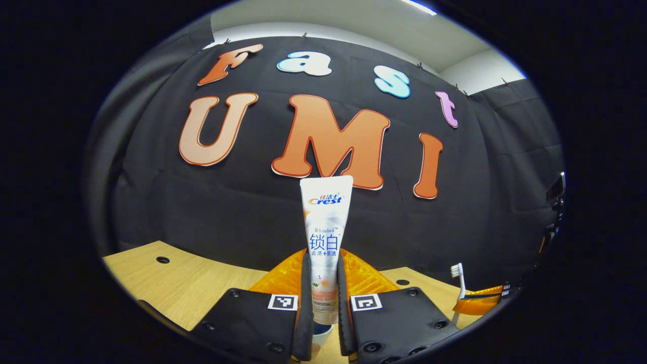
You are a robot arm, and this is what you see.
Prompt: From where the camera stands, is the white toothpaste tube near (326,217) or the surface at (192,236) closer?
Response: white toothpaste tube near (326,217)

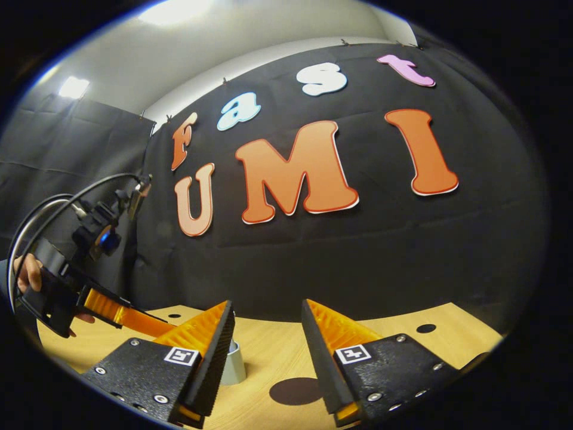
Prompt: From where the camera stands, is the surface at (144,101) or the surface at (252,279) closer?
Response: surface at (252,279)

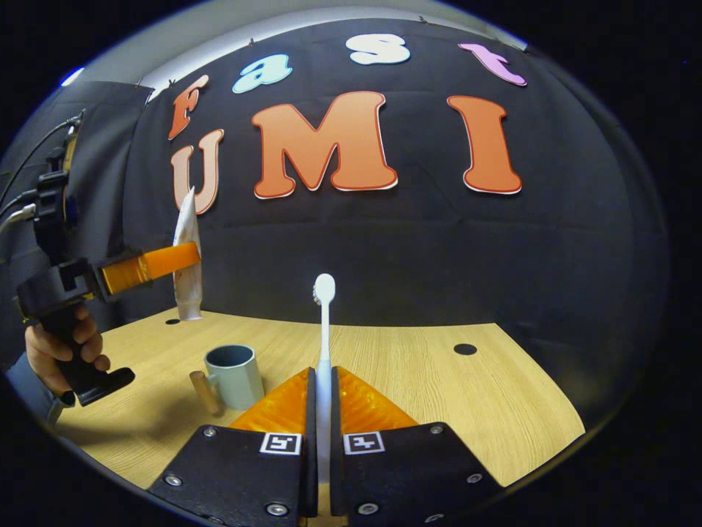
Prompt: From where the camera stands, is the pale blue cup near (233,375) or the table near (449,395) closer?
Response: pale blue cup

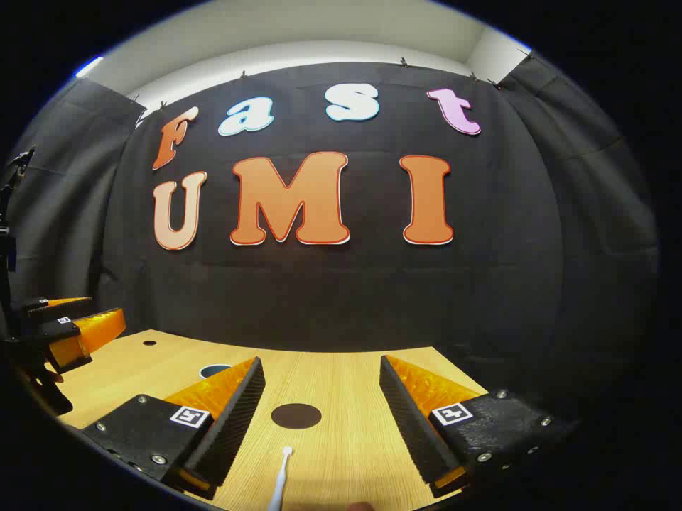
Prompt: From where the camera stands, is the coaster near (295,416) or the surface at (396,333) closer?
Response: coaster near (295,416)

